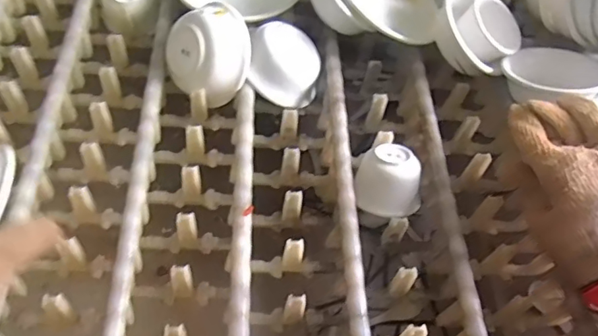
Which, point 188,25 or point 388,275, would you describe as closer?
point 188,25

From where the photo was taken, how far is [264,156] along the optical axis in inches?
23.65

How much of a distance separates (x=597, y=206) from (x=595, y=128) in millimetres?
96

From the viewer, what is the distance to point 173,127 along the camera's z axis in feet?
1.979

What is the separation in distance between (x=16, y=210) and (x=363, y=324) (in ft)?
1.066

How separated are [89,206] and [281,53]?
10.34 inches

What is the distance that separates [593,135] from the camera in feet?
1.600

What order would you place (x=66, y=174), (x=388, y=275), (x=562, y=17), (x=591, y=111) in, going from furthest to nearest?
1. (x=388, y=275)
2. (x=562, y=17)
3. (x=66, y=174)
4. (x=591, y=111)

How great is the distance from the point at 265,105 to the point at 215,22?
107mm

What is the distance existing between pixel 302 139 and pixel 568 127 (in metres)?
0.274

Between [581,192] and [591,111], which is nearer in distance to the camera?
[581,192]

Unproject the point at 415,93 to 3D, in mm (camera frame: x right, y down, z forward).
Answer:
(135, -84, 606)

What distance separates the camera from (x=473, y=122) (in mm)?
582

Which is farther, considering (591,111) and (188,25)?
(188,25)

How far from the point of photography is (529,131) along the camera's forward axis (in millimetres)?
497

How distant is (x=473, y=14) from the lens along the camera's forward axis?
22.95 inches

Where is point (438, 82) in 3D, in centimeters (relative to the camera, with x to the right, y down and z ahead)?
(18.6, -11.3, 70.1)

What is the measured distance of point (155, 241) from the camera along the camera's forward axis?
1.667ft

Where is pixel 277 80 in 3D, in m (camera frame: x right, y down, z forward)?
(-0.024, -0.097, 0.589)

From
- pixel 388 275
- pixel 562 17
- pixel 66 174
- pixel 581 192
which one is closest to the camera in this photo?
pixel 581 192

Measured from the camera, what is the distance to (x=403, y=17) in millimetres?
664

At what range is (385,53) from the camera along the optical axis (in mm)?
700

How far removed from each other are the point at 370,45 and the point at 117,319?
453mm
